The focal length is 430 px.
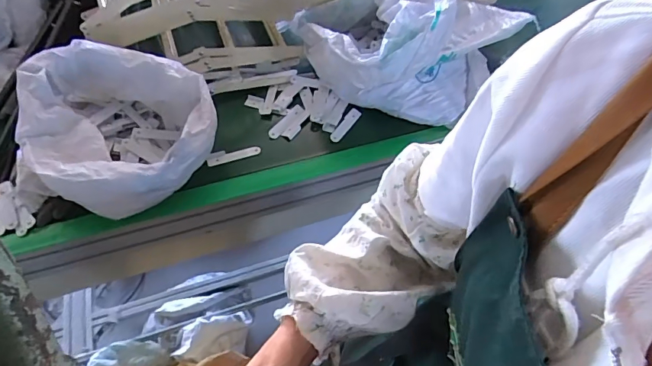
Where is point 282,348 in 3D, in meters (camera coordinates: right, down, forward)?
(-0.035, 0.132, 0.341)

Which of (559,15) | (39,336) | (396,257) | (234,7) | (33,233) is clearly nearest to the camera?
(39,336)

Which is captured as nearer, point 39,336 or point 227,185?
point 39,336

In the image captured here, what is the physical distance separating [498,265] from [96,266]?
0.74m

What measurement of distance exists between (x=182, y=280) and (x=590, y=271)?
144.8 centimetres

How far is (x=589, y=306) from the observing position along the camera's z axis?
205mm

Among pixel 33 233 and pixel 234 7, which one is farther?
pixel 234 7

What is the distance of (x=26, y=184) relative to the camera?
650 millimetres

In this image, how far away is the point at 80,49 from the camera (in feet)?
2.34

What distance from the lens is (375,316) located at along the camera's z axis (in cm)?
36.4

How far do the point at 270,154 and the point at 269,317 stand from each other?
0.72 m

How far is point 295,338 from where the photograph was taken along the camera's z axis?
0.35 meters

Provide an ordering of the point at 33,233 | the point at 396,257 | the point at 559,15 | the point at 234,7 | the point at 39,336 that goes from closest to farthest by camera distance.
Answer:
the point at 39,336, the point at 396,257, the point at 33,233, the point at 234,7, the point at 559,15

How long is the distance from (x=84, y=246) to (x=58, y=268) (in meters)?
0.08

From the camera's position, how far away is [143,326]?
1345mm

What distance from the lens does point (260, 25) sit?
98.3 centimetres

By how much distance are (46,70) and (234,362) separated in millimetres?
721

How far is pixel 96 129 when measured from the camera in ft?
2.32

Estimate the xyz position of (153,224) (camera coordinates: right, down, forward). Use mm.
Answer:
(-292, 70, 719)

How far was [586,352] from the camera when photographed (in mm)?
200

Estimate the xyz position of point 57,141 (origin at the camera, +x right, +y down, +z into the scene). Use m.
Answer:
(-0.419, -0.065, 0.665)

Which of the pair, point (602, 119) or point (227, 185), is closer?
point (602, 119)

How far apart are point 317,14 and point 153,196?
20.20 inches
